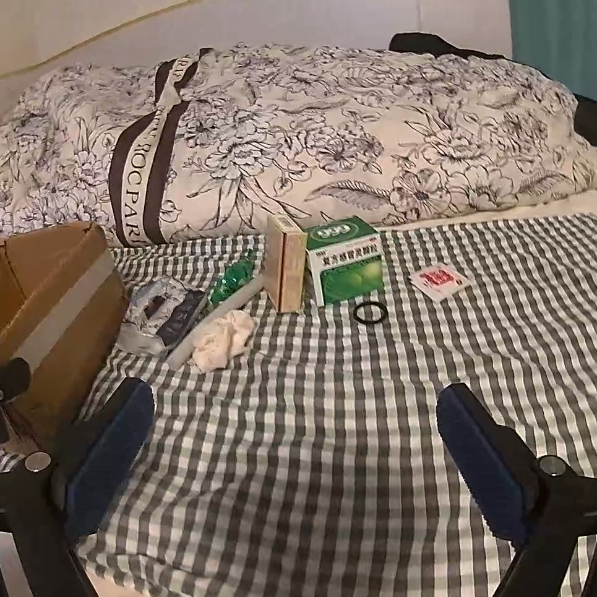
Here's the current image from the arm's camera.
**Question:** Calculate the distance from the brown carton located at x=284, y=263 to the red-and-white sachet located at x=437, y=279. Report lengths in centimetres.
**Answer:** 19.5 cm.

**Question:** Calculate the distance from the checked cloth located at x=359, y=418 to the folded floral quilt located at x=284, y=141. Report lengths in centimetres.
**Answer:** 48.1 cm.

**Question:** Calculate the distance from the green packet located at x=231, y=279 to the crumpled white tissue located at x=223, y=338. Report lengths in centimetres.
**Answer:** 12.4 cm.

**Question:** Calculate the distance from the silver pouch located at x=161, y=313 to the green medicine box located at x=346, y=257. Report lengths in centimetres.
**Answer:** 23.8 cm.

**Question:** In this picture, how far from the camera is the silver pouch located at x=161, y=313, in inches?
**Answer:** 18.0 in.

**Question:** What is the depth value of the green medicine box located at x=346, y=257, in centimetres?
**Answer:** 44.4 cm.

